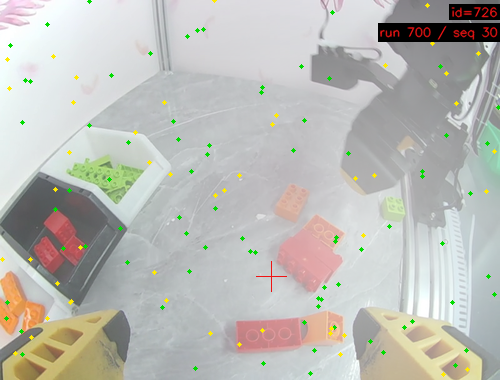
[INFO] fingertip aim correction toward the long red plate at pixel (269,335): 1.0 in right and 5.6 in down
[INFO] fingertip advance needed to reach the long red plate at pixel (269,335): 3.4 in
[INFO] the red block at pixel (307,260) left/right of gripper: right
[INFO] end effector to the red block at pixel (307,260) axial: 6.1 in
